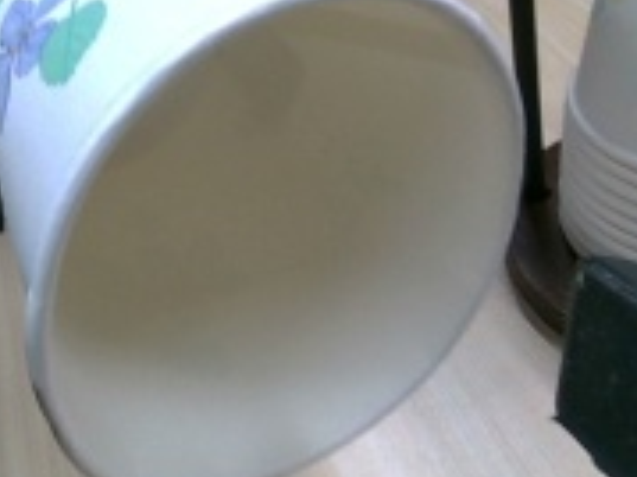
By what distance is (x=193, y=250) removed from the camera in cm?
13.4

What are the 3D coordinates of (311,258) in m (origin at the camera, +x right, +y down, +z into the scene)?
(-0.002, 0.003, 0.129)

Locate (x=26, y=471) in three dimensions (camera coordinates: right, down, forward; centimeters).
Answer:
(-8.8, 7.1, 22.3)

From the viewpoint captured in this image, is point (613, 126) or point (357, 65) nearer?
point (357, 65)

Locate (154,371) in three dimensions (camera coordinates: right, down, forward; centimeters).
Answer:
(-2.5, 2.1, 11.7)

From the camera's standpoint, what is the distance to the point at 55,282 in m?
0.070

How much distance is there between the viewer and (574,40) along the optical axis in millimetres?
347

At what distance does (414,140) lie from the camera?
111 mm

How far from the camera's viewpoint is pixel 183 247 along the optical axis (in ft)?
0.441

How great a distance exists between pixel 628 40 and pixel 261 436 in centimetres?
13.1

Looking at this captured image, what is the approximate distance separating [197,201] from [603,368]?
0.237 ft

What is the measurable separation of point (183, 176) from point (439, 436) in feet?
0.383

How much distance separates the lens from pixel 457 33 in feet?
0.275

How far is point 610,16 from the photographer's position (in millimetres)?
193

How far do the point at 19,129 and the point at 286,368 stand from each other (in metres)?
0.058

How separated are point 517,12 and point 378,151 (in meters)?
0.121

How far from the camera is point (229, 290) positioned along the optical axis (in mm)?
131

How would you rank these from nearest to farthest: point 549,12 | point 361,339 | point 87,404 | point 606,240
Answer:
1. point 87,404
2. point 361,339
3. point 606,240
4. point 549,12

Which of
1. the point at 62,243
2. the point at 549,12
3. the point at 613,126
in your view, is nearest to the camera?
the point at 62,243

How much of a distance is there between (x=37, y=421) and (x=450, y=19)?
20.4 centimetres

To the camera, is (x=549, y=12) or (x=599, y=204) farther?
(x=549, y=12)

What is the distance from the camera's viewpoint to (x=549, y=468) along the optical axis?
0.677 feet

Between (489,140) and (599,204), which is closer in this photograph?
(489,140)
